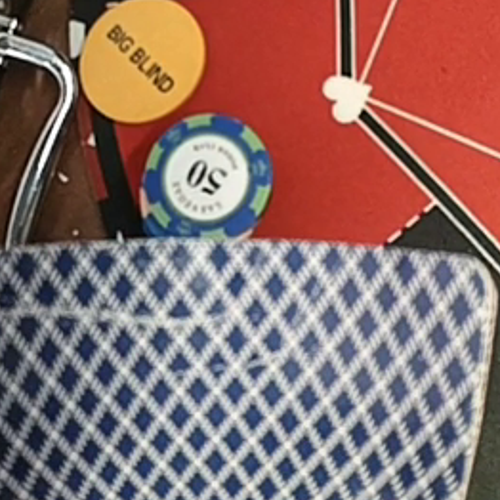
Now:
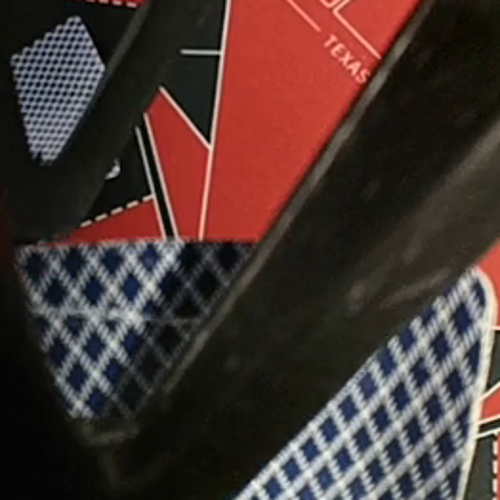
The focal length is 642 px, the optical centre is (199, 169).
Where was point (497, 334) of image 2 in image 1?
out of view
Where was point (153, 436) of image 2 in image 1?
moved
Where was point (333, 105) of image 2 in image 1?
out of view
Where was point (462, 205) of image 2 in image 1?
moved
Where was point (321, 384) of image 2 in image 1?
moved
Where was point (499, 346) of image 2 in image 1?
out of view
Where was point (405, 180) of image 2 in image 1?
moved
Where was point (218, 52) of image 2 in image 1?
out of view
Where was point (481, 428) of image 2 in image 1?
out of view
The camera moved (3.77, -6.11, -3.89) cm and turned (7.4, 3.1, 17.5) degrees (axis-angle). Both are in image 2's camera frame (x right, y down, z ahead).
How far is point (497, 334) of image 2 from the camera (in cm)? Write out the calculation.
Same point in image 1: out of view, so can't triangulate
Depth by eye ≈ 21.7 cm
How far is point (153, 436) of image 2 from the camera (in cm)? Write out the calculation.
Same point in image 1: it moved, so can't triangulate
Depth by eye ≈ 5.2 cm
